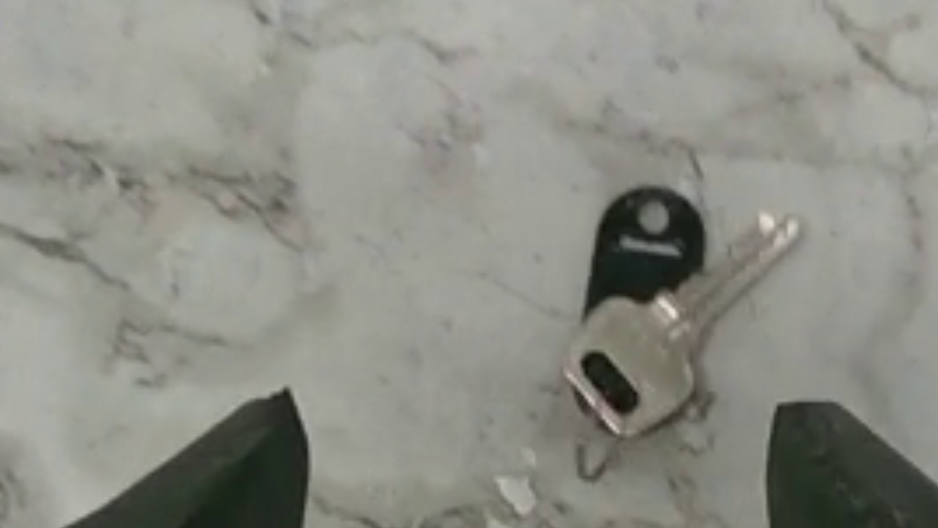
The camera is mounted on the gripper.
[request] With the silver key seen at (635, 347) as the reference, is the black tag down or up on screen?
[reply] up
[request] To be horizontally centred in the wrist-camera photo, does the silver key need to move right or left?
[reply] left
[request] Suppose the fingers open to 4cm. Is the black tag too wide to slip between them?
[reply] no
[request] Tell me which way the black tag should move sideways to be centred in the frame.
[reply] left
